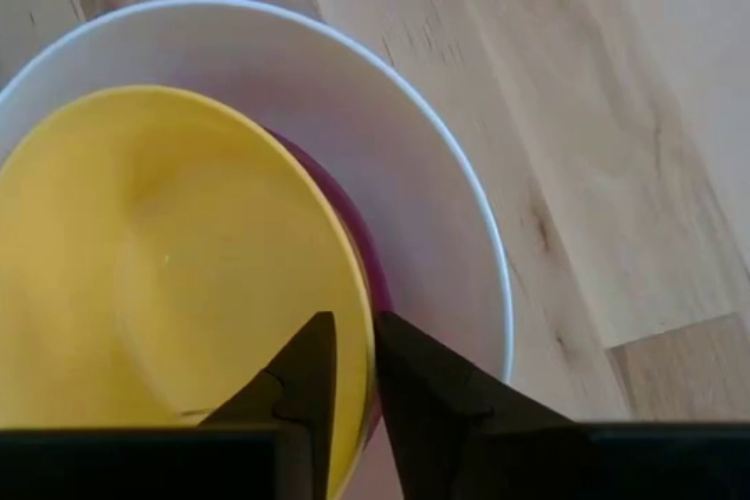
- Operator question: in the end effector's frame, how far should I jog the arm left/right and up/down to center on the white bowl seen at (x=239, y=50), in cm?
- Left by 2.9 centimetres; up by 6.3 centimetres.
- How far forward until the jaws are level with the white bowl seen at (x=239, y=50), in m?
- Approximately 0.030 metres.
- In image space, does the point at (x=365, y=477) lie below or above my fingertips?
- Below.
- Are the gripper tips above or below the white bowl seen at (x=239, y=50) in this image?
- Below.
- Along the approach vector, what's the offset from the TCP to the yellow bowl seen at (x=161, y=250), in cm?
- Approximately 4.1 centimetres.
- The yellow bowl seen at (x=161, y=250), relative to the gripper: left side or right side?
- Left.
